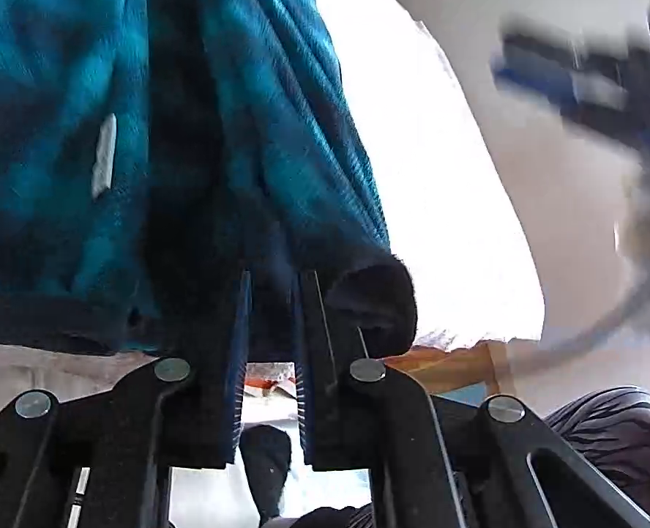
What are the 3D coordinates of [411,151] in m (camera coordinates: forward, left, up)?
(0.447, -0.089, 0.112)

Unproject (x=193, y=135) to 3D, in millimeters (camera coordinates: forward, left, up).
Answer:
(173, 53, 51)

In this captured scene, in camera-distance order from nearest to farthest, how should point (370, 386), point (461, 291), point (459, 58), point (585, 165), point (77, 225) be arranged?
point (370, 386) → point (77, 225) → point (461, 291) → point (585, 165) → point (459, 58)

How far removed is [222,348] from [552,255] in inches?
49.13

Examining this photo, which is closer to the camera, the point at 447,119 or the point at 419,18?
the point at 447,119

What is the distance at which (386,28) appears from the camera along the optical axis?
1.928 feet

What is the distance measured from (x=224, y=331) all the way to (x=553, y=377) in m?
1.269

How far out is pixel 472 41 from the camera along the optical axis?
1306 mm

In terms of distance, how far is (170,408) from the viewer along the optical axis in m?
0.070

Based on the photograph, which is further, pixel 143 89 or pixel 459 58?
pixel 459 58

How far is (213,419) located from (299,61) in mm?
194

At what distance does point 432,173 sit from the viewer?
46.9 cm

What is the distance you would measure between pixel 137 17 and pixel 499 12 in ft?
4.705

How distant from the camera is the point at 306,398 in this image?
7.6cm

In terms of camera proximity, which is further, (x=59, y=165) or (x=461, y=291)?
(x=461, y=291)

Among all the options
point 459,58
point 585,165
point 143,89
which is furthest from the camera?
point 459,58

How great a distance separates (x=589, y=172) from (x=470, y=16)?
0.671m

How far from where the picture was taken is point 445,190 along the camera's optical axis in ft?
1.559

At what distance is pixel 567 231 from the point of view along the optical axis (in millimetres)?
1122

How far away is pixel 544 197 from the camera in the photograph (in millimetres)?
1167

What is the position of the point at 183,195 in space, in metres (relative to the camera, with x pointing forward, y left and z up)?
(0.159, 0.052, 0.025)

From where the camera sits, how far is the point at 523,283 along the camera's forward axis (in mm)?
592

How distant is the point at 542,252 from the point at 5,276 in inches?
50.11
